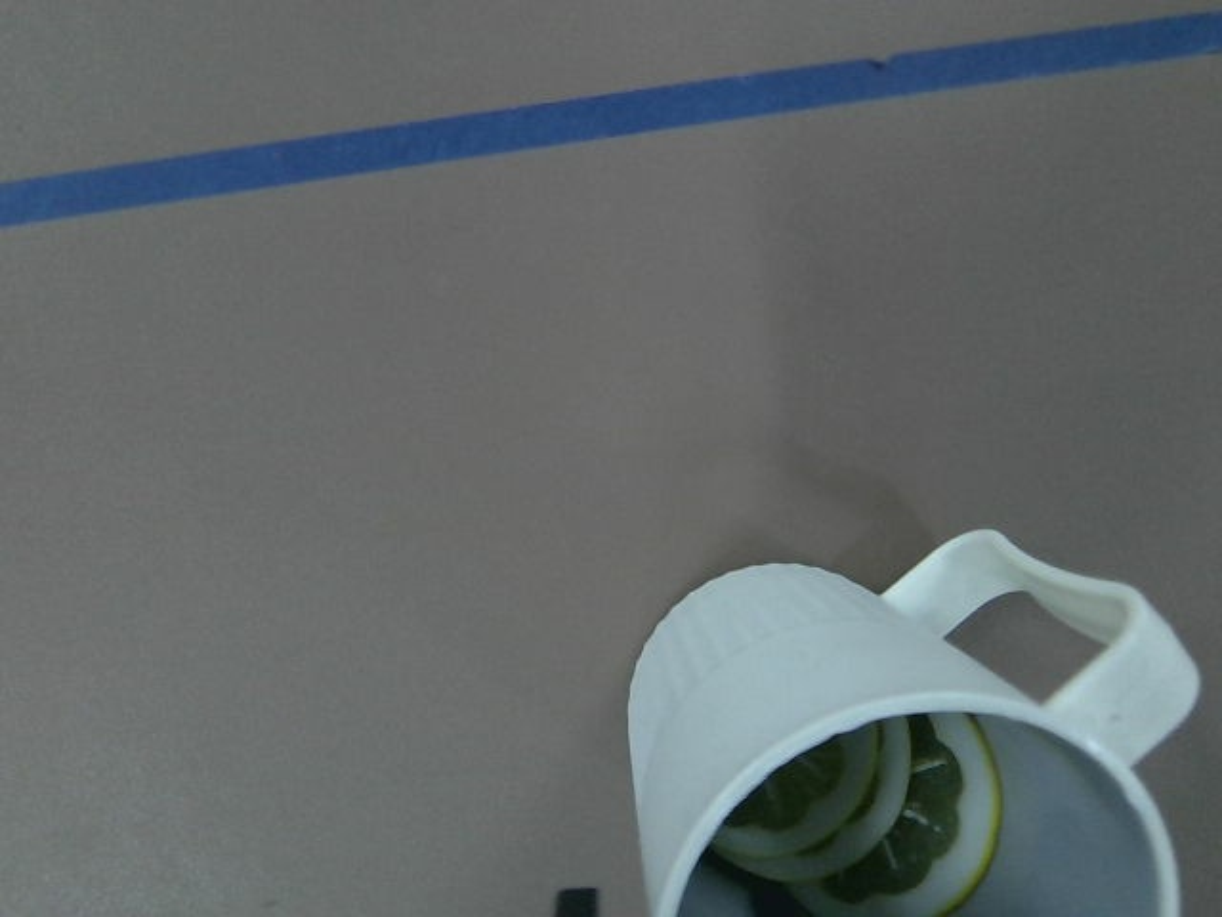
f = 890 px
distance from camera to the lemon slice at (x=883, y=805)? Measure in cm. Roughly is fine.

Approximately 19 cm.

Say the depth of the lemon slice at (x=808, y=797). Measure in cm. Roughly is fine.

The lemon slice at (x=808, y=797) sits about 20 cm away.

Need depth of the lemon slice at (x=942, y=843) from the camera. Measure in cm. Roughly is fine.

It's about 19 cm away.

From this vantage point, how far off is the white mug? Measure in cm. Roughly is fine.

The white mug sits about 17 cm away.

